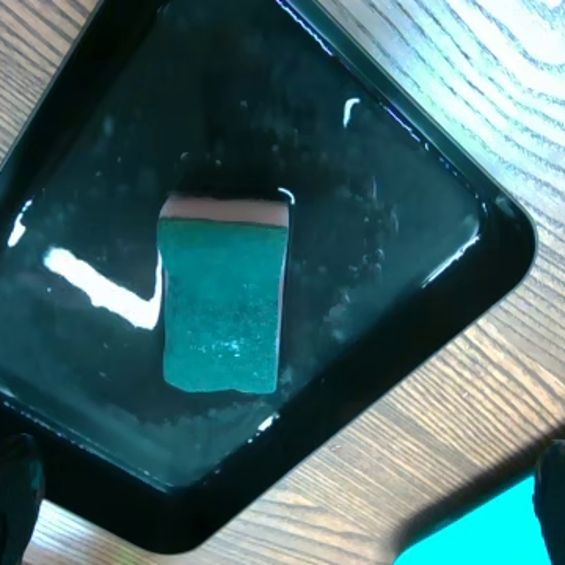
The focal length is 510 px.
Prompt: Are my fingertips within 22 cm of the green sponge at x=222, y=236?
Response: yes

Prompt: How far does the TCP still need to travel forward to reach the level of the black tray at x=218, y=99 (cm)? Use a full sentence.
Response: Along the gripper's pointing direction, the black tray lies ahead of the fingertips by 15.5 cm.

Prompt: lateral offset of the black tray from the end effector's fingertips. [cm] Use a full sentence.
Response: The lateral offset of the black tray from the gripper fingertips is 2.9 cm left.

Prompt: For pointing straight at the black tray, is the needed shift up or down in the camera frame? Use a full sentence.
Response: In the camera picture, the vertical way to aim at the black tray is up.

